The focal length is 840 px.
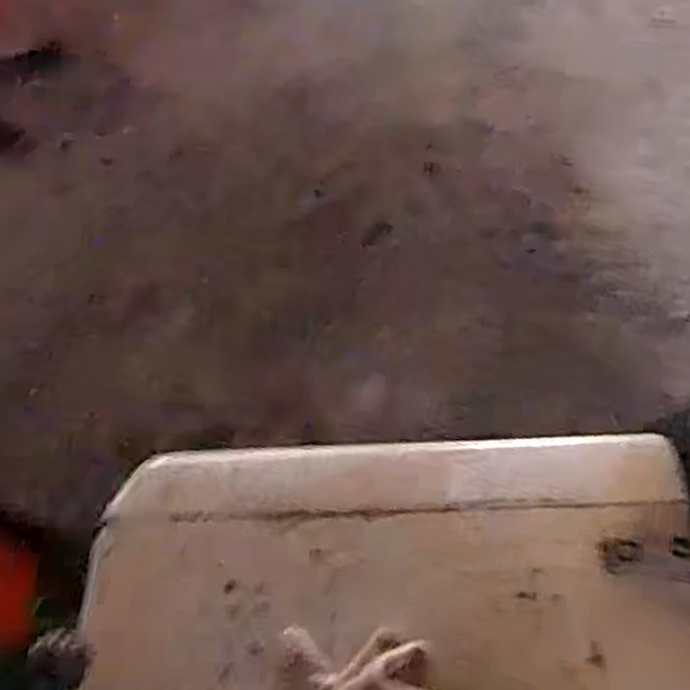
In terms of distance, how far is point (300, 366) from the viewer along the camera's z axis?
2.069 m

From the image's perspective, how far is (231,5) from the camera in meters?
2.056

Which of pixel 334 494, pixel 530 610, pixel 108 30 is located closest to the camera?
pixel 530 610

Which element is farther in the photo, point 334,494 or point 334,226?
point 334,226

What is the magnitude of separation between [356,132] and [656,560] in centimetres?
154.2

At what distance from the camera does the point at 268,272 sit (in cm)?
206.1

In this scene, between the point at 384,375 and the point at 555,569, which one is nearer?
the point at 555,569

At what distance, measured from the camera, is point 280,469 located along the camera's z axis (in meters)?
0.938

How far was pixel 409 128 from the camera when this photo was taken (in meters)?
2.140

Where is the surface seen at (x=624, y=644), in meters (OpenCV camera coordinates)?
(0.266, 0.284, 0.803)

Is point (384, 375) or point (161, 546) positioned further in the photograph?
point (384, 375)

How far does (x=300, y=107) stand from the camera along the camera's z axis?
2.119 meters

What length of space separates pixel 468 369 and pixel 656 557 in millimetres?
1281

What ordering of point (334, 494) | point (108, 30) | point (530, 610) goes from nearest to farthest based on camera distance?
point (530, 610) < point (334, 494) < point (108, 30)

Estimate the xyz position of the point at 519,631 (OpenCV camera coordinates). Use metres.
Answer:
(0.169, 0.277, 0.822)

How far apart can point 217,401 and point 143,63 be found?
32.91 inches

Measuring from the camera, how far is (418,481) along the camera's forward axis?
0.910 meters

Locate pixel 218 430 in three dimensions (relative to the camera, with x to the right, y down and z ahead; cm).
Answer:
(-29.9, 20.2, 202.5)

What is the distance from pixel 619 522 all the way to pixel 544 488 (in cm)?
8.0

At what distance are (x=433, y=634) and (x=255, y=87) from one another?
1.573 metres

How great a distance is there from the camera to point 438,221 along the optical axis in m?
2.138

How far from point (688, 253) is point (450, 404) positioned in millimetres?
716

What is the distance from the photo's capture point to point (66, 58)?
75.91 inches
